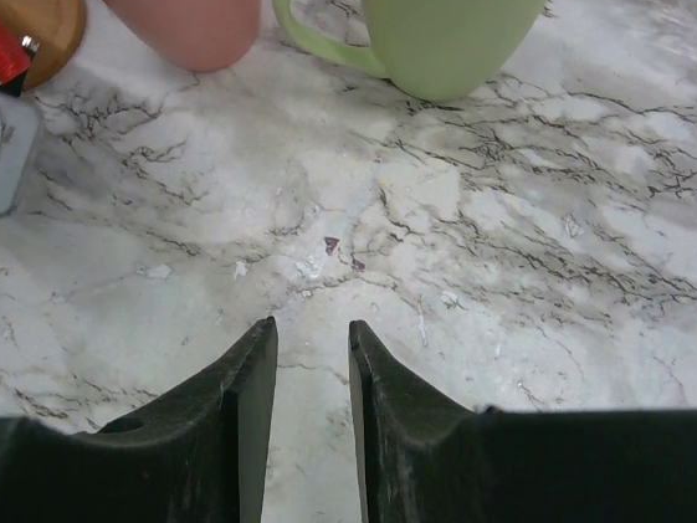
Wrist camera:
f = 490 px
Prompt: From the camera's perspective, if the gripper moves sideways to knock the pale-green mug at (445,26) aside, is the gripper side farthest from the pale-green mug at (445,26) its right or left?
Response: Left.

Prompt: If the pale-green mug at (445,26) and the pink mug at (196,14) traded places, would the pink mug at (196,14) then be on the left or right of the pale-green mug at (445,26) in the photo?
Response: Right.

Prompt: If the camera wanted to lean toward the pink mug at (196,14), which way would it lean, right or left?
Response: Left.

